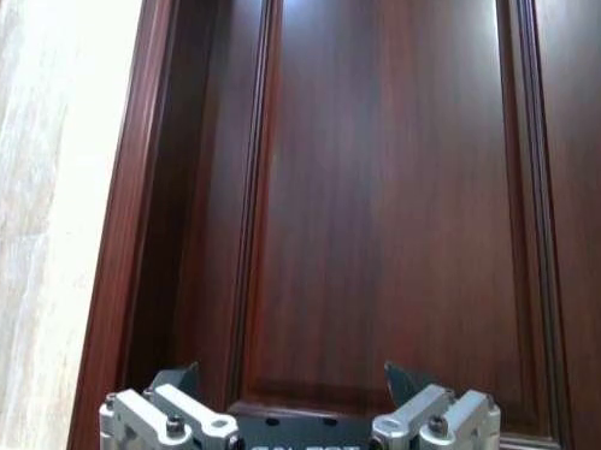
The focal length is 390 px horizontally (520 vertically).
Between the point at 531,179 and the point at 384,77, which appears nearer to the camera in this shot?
the point at 531,179

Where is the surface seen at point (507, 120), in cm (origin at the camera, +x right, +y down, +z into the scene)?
(28.4, -10.7, 56.3)

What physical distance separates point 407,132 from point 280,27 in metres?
0.306

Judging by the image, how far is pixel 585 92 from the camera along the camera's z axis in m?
0.538

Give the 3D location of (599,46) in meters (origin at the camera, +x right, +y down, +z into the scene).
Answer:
(0.389, -0.175, 0.547)

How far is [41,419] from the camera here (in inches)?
22.46

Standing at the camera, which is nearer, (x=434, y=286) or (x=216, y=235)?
(x=434, y=286)

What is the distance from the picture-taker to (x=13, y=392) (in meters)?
0.606

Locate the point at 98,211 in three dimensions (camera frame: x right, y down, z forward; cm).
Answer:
(-35.8, -1.9, 66.2)

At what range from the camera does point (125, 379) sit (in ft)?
1.759

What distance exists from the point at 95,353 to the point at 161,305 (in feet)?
0.368

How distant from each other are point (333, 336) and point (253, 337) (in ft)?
0.412

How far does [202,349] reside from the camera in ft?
2.014

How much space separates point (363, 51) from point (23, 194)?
0.687 meters

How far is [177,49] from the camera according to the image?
691mm

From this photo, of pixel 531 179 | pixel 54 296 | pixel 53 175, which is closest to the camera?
pixel 531 179

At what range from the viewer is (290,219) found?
630 millimetres

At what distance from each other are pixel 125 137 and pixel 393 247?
451 millimetres

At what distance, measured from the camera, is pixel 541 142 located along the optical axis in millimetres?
540

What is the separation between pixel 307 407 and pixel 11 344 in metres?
0.527

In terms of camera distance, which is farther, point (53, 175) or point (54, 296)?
point (53, 175)

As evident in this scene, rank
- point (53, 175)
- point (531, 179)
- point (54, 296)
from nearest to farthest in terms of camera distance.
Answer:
point (531, 179) → point (54, 296) → point (53, 175)

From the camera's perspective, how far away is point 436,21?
0.644 meters
